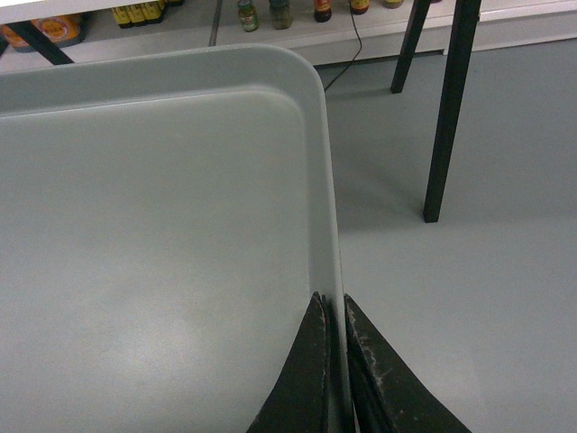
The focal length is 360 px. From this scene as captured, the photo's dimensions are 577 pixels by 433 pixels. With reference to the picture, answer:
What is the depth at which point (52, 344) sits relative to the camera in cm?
10.5

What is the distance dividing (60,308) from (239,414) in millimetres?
64

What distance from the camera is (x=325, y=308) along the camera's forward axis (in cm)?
9.5

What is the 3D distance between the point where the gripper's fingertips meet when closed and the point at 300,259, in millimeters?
18

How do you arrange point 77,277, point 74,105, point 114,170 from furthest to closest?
point 74,105, point 114,170, point 77,277

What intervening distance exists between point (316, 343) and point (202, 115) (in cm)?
10.8

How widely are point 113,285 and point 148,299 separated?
0.013 meters

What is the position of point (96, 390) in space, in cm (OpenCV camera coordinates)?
(-5.4, 4.6, 9.8)

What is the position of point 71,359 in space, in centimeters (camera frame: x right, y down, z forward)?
(-6.4, 3.9, 10.2)

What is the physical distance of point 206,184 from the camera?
0.130 meters

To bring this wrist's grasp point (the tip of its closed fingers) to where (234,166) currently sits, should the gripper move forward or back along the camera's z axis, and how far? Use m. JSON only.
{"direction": "forward", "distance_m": 0.032}

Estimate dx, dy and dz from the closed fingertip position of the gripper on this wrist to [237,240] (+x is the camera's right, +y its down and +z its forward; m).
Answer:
(-0.028, -0.017, 0.017)

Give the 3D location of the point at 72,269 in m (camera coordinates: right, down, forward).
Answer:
(-0.072, 0.015, 0.117)

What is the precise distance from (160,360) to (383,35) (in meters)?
1.441

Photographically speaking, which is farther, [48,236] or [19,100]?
[19,100]

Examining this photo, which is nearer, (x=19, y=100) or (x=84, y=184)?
(x=84, y=184)

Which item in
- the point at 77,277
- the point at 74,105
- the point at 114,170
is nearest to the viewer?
the point at 77,277

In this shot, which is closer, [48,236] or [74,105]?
[48,236]

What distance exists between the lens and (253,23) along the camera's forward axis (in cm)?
133.1

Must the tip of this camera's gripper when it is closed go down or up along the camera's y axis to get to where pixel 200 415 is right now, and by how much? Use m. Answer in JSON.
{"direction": "down", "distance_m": 0.027}

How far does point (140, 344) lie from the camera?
0.339ft

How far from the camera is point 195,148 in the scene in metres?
0.139

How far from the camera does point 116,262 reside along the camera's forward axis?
117 mm

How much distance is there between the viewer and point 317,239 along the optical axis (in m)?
0.107

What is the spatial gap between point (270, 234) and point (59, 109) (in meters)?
0.116

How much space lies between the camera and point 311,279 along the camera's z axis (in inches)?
4.29

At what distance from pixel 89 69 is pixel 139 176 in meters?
0.054
